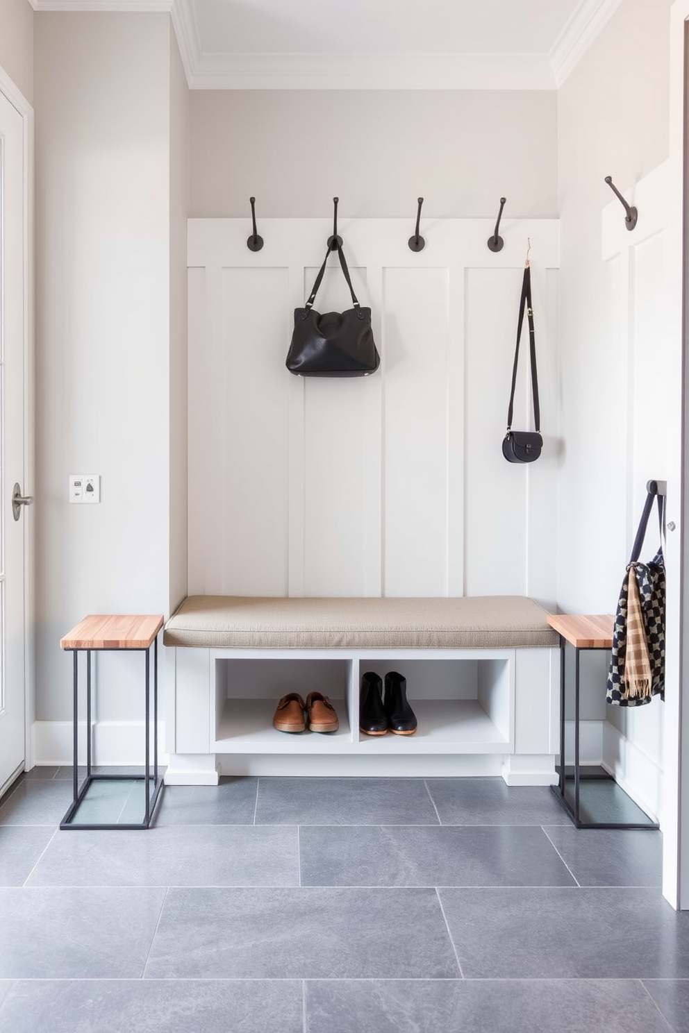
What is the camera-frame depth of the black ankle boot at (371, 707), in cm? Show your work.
Edges: (369, 671), (374, 736)
True size across the view ≈ 22.1 cm
Size in the image = sqrt((374 - 369)^2 + (736 - 671)^2) = 65 px
Focal length ≈ 740 px
Distance = focal length * true size / size in the image = 740 * 22.1 / 65 = 251.6 cm
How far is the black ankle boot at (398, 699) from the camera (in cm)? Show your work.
Edges: (391, 671), (404, 735)
True size across the view ≈ 22.5 cm
Size in the image = sqrt((404 - 391)^2 + (735 - 671)^2) = 65 px
Distance = focal length * true size / size in the image = 740 * 22.5 / 65 = 256.2 cm
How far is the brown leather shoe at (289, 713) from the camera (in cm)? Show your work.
Edges: (290, 693), (290, 733)
True size across the view ≈ 13.5 cm
Size in the image = 733 - 693 = 40 px
Distance = focal length * true size / size in the image = 740 * 13.5 / 40 = 249.8 cm
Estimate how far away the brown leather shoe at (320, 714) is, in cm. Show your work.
Edges: (318, 692), (318, 732)
True size across the view ≈ 13.5 cm
Size in the image = 732 - 692 = 40 px
Distance = focal length * true size / size in the image = 740 * 13.5 / 40 = 249.8 cm
